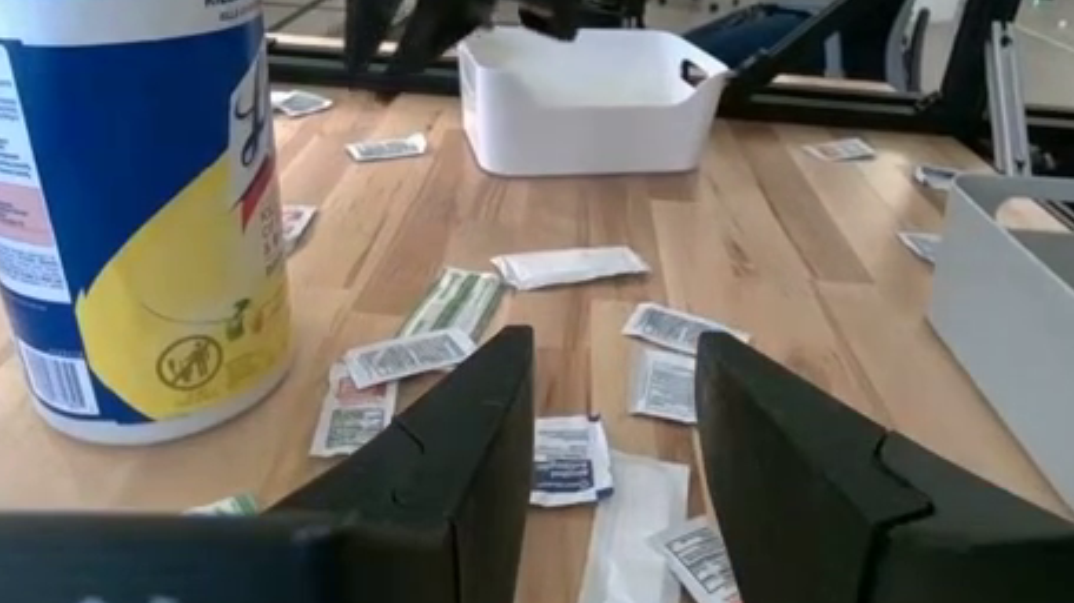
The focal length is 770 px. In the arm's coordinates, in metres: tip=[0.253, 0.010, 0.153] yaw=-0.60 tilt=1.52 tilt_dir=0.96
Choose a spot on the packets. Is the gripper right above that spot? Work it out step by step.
Packets: at (568, 458)
Where the gripper would land: below the image
Offset right in the image ≈ 0.002 m
Offset up in the image ≈ 0.163 m
Image right, in the arm's axes = (cos(yaw), sin(yaw)) = (cos(-0.60), sin(-0.60)) = (0.825, -0.565)
Image up, in the arm's axes = (-sin(yaw), cos(yaw)) = (0.565, 0.825)
Move = offset right × image right + offset up × image up = 0.002 × (0.825, -0.565) + 0.163 × (0.565, 0.825) = (0.094, 0.133) m
New position = tip + move = (0.253, 0.010) + (0.094, 0.133) = (0.347, 0.143) m
Length of the move = √(0.094² + 0.133²) = 0.163 m
Lined up (within 0.02 m)? 0.163 ≥ 0.02, so no
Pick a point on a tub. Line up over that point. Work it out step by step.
Tub: at (88, 140)
Where the gripper would land: below the image
Offset right in the image ≈ -0.164 m
Offset up in the image ≈ 0.147 m
Image right, in the arm's axes = (cos(yaw), sin(yaw)) = (cos(-0.60), sin(-0.60)) = (0.825, -0.565)
Image up, in the arm's axes = (-sin(yaw), cos(yaw)) = (0.565, 0.825)
Move = offset right × image right + offset up × image up = -0.164 × (0.825, -0.565) + 0.147 × (0.565, 0.825) = (-0.052, 0.214) m
New position = tip + move = (0.253, 0.010) + (-0.052, 0.214) = (0.201, 0.224) m
Length of the move = √((-0.052)² + 0.214²) = 0.220 m
Already lined up (within 0.02 m)? 0.220 ≥ 0.02, so no
